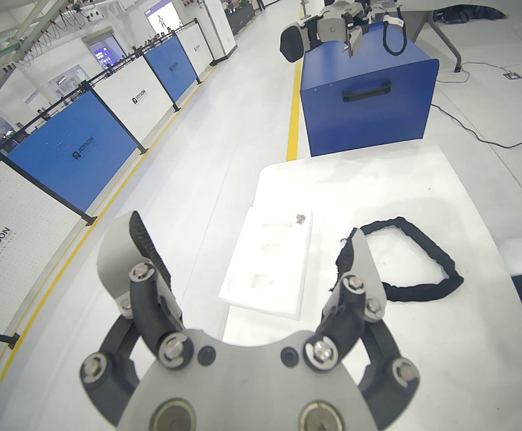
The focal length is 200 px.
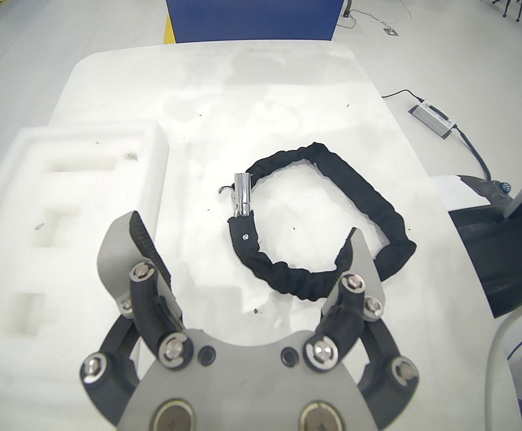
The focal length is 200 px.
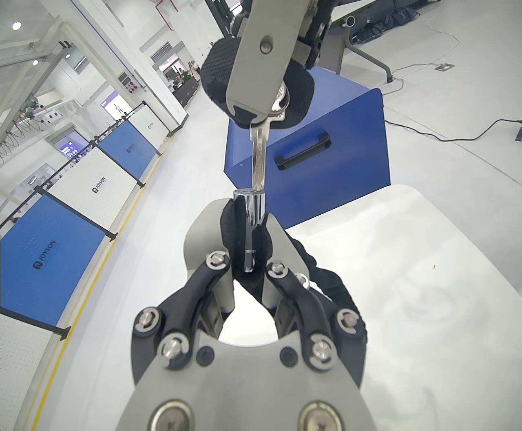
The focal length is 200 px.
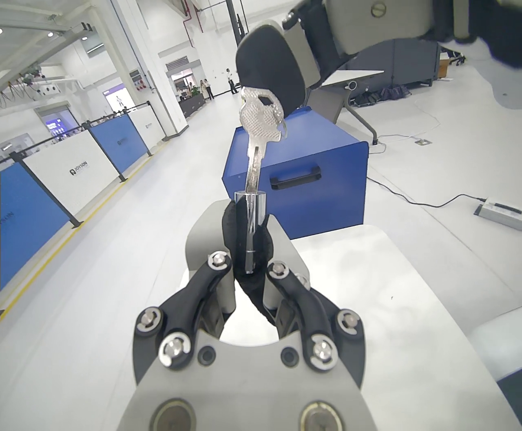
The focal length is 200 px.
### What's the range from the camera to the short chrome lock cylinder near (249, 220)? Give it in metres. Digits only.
0.113

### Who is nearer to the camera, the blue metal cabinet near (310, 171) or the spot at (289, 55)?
spot at (289, 55)

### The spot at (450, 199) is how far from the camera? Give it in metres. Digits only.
1.314

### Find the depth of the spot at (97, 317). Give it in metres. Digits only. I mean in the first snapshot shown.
1.482

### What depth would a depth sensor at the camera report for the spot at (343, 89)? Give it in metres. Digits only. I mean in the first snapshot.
0.620

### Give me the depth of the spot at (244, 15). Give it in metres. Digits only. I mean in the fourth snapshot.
5.138

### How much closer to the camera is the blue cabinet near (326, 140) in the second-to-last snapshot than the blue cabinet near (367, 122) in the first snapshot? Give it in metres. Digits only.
0.225

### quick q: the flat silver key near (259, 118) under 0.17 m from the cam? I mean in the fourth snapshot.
yes

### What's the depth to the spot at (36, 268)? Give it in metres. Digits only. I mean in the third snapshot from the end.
0.182

